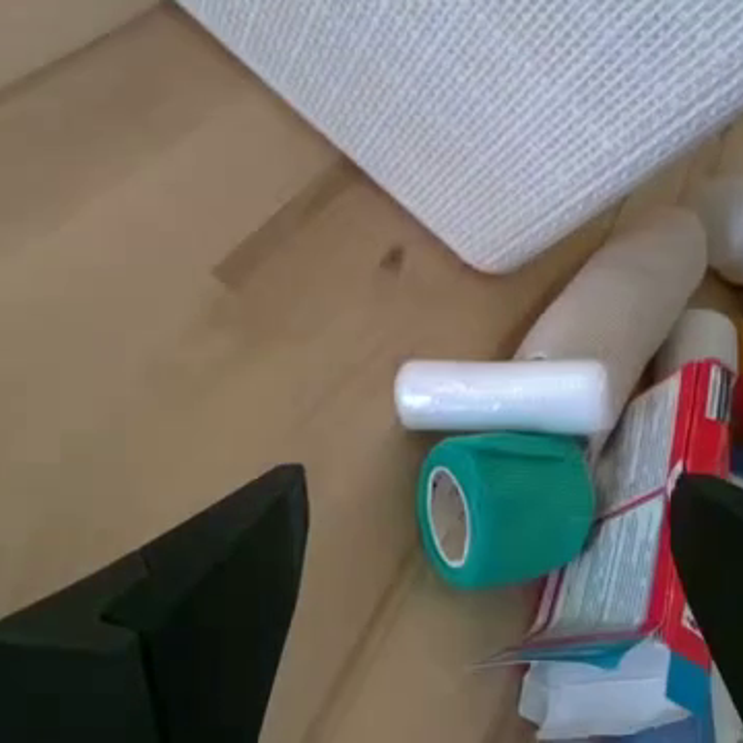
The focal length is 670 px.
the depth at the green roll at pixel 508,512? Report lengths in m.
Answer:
Around 0.217 metres
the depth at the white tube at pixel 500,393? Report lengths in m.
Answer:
Around 0.235 metres
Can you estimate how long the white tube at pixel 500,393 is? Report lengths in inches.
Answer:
Around 3.0 inches
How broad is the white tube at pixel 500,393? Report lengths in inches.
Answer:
Around 1.0 inches
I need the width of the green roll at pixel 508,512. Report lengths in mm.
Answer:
Around 63 millimetres
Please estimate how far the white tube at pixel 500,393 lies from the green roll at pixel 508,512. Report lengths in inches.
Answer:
Around 1.7 inches
